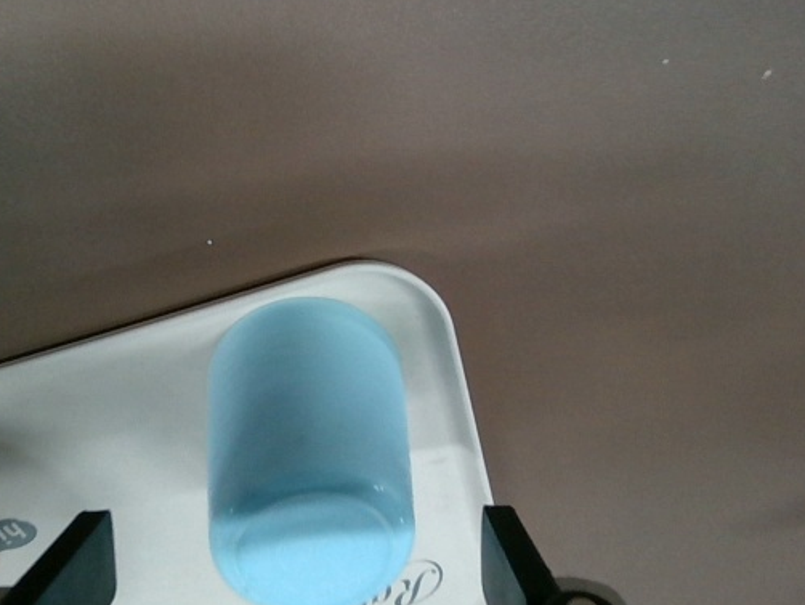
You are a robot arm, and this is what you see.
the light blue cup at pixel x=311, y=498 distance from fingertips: 1.0 cm
